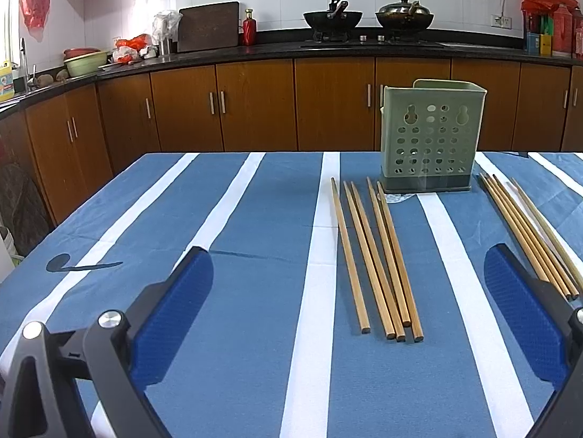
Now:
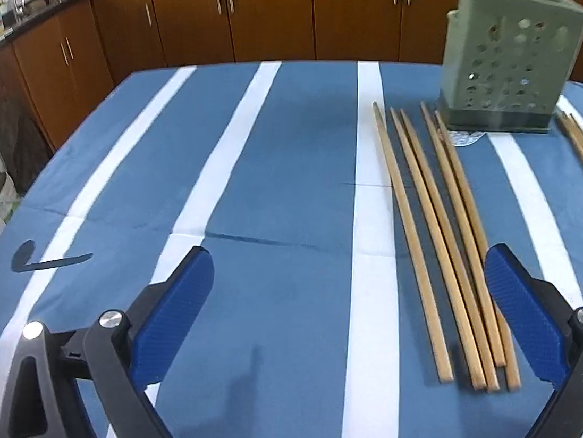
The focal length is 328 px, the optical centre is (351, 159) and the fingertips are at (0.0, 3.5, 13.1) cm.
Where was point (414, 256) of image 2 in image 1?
[349, 264]
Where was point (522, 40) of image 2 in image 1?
[432, 120]
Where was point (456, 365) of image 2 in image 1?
[374, 323]
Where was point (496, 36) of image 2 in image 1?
[411, 120]
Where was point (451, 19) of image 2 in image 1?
[383, 113]
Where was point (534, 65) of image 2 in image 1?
[445, 138]
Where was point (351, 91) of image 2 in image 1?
[316, 172]
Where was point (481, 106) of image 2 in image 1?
[409, 174]
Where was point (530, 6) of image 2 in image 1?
[436, 95]
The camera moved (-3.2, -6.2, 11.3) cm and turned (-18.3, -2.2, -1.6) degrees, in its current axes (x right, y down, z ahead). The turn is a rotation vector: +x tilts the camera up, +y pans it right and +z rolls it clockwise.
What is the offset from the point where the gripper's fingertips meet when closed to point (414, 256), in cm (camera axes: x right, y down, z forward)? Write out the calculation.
Match in image 1: (349, 264)
Lens distortion: small
With the camera's turn undone = (349, 264) rotated by (18.3, 2.2, 1.6) degrees = (360, 156)
Disparity in y = 156 - 256 = -100 px
Pixels from centre = 156 - 159 = -3 px
Depth = (focal length · move down - pixels from centre · move ahead) / disparity = (328 · (-6.2) - (-3) · 11.3) / (-100) = (-2033.6 - (-33.9)) / (-100) = -1999.7 / (-100) = 20.0 cm
Right of the camera ≈ 4.0 cm
Down from the camera ≈ 6.2 cm
Offset = (right, down, depth) - fingertips = (4.0, 6.2, 20.0) - (0.0, 3.5, 13.1) = (4.0, 2.7, 6.9) cm
Would the fingertips close on that exact spot? no
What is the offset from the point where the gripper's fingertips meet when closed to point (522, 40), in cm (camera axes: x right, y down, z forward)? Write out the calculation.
Match in image 1: (432, 120)
Lens distortion: too large to triangulate
Estimated depth ≈ 24.8 cm
Right of the camera ≈ 15.2 cm
Down from the camera ≈ -10.5 cm
Offset = (right, down, depth) - fingertips = (15.2, -10.5, 24.8) - (0.0, 3.5, 13.1) = (15.2, -14.0, 11.7) cm
Would the fingertips close on that exact spot? no
